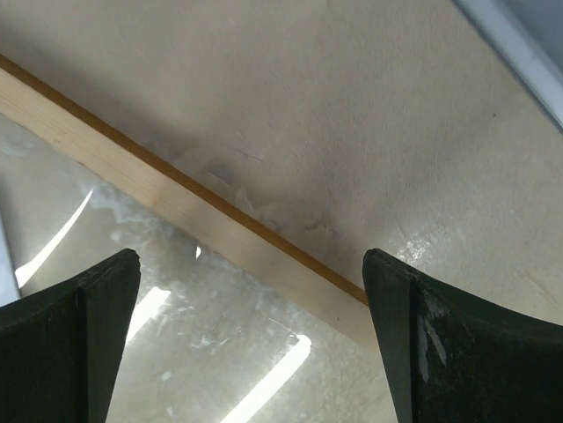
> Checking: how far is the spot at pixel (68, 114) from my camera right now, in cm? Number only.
14.2
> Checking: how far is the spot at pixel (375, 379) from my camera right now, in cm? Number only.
18.0
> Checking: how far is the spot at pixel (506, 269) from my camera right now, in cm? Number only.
17.0
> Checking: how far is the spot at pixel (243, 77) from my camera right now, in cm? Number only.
15.4
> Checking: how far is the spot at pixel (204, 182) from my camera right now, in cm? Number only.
16.2
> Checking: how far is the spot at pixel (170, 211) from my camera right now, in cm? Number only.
15.6
